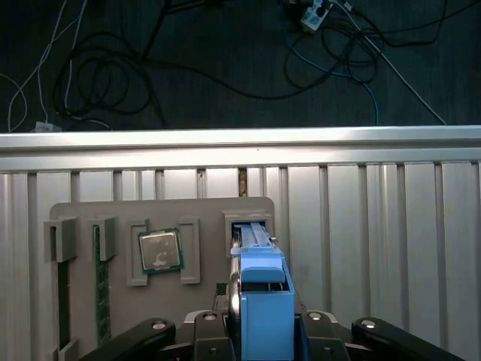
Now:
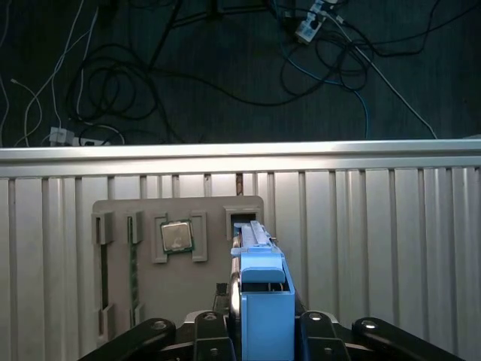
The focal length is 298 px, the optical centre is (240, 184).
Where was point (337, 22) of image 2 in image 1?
[345, 9]
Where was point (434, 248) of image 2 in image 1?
out of view
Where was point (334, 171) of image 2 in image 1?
[364, 164]
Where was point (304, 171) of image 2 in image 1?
[325, 165]
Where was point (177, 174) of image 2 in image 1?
[162, 169]
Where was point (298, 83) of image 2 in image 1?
[303, 74]
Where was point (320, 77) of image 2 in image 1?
[327, 68]
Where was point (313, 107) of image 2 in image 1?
[319, 101]
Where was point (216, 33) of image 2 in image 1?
[214, 21]
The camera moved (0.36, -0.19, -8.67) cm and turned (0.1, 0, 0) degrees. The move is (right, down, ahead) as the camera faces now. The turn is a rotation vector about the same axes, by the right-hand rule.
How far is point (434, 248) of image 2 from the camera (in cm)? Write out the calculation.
Match in image 1: out of view, so can't triangulate
Estimated depth ≈ 38.9 cm
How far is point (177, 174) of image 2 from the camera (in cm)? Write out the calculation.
Match in image 1: (162, 169)
Lens distortion: small
Corrected for the turn = (162, 169) rotated by (-0.1, 0, 0) degrees = (162, 170)
Disparity in x = 162 - 177 = -15 px
Pixels from centre = 162 - 240 = -78 px
Depth = (focal length * move right - pixels from centre * move ahead) / disparity = (298 * 0.36 - (-78) * (-8.67)) / (-15) = (107.28 - 676.26) / (-15) = -568.98 / (-15) = 37.9 cm
